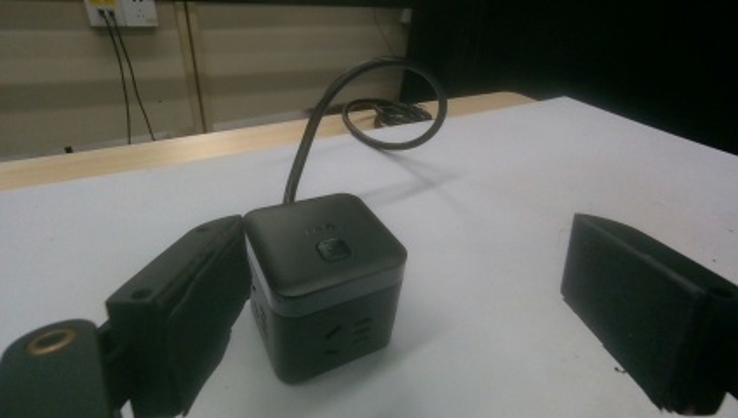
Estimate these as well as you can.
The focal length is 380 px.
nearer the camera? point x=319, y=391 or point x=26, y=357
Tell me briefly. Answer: Point x=26, y=357.
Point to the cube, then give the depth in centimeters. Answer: x=326, y=279, 14 centimetres
